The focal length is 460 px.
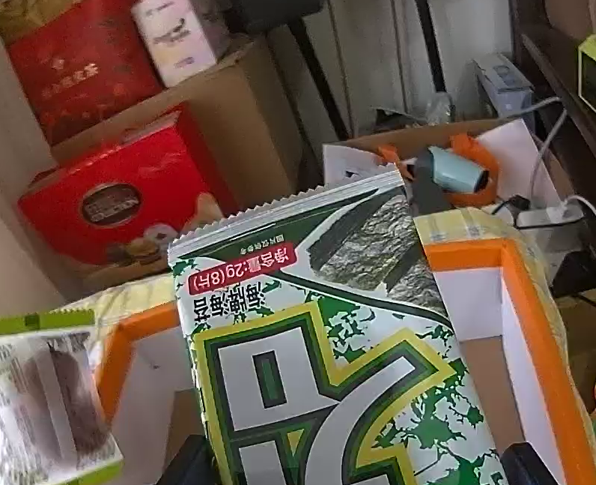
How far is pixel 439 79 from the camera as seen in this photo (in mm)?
904

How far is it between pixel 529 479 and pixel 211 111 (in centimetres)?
68.9

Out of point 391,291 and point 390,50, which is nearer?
point 391,291

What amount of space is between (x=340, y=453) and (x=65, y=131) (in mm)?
788

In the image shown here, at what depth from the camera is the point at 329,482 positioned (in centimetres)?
9.4

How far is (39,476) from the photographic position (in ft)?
0.439

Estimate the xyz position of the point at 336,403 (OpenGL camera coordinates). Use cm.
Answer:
(0.9, -3.8, -10.3)

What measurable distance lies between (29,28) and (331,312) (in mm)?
782

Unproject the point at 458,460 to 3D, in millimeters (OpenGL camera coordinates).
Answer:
(35, -48, -89)

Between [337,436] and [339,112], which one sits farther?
[339,112]

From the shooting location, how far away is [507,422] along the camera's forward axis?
8.56 inches

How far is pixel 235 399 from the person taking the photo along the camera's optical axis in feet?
0.359

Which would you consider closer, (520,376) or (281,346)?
(281,346)

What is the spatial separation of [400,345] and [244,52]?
26.81 inches

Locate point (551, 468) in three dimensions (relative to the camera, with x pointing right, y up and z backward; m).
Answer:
(0.108, -0.094, -0.158)

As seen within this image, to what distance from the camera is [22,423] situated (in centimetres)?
13.9

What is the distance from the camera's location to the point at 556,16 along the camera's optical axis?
2.427 ft

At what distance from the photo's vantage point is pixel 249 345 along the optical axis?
0.383ft

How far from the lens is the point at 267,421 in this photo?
105 mm

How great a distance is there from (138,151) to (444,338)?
613 millimetres

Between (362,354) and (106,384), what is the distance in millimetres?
201

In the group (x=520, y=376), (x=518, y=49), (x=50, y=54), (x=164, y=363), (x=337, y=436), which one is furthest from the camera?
(x=518, y=49)

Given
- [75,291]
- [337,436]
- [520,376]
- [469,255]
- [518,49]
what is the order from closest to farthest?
[337,436], [520,376], [469,255], [75,291], [518,49]
